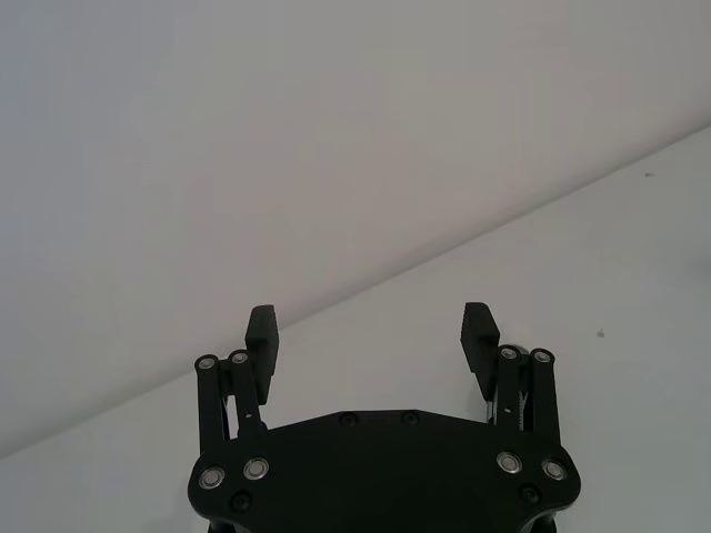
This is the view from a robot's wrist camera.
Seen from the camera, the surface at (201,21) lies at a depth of 26.1 centimetres.
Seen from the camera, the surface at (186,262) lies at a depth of 31.6 centimetres.
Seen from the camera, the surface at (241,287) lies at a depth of 34.3 centimetres.
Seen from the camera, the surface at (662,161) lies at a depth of 49.2 centimetres.
